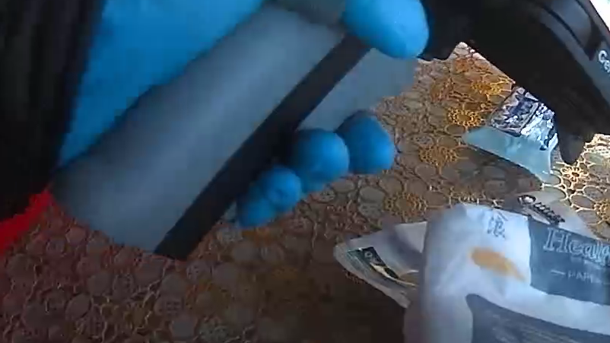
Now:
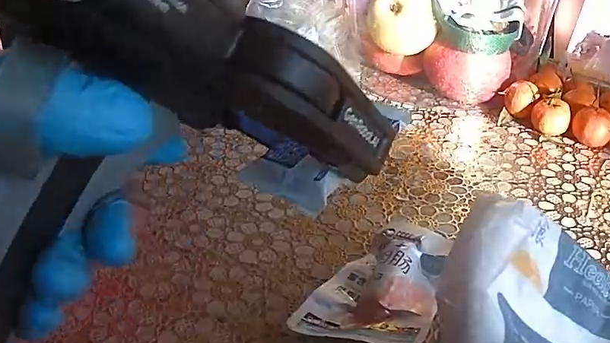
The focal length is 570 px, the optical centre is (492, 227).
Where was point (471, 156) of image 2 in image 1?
hidden
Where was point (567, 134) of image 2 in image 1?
out of view
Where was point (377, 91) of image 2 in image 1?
hidden
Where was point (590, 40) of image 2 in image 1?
out of view
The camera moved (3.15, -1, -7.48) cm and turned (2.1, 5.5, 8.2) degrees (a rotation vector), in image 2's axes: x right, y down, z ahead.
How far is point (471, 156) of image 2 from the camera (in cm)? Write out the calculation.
Same point in image 1: hidden, so can't triangulate
Depth by eye ≈ 45.0 cm
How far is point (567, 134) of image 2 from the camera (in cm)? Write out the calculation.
Same point in image 1: out of view, so can't triangulate
Depth by eye ≈ 50.4 cm
